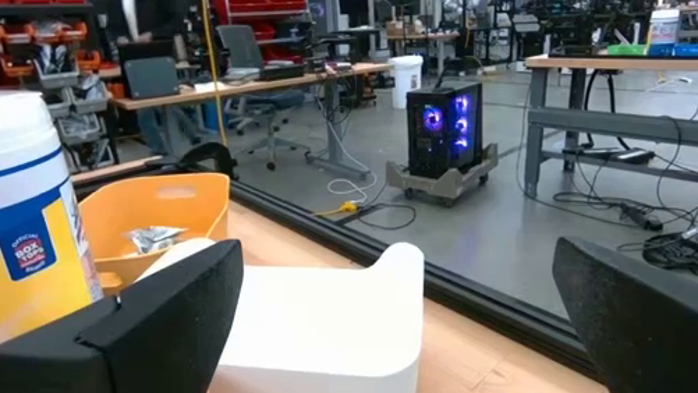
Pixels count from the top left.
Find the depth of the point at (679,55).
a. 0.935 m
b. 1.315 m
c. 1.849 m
c
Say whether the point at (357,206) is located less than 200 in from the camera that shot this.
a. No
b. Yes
b
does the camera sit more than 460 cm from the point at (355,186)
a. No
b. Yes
a
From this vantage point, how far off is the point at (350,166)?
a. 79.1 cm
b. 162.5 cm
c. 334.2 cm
c
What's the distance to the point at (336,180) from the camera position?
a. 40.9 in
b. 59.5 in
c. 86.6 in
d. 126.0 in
d
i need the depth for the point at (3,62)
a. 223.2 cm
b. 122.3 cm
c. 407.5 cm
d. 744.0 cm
a
